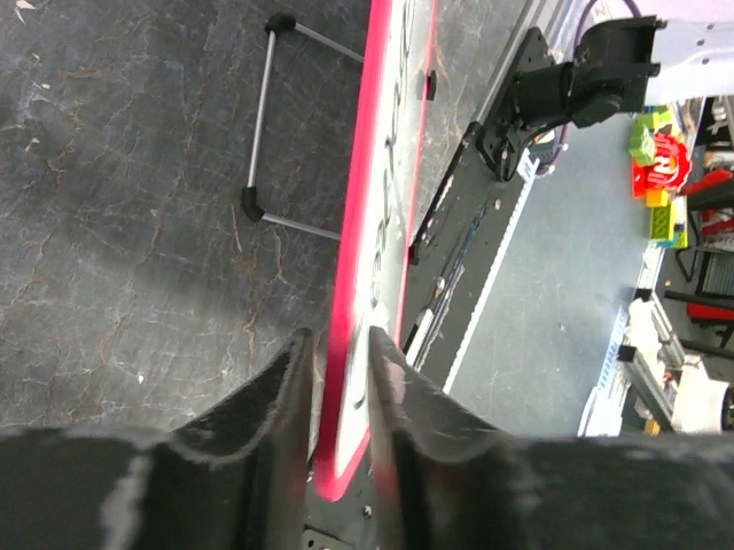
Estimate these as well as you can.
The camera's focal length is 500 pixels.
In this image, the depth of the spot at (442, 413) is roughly nine centimetres.
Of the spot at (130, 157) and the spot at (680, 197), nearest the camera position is the spot at (130, 157).
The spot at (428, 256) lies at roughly fifty centimetres from the camera.
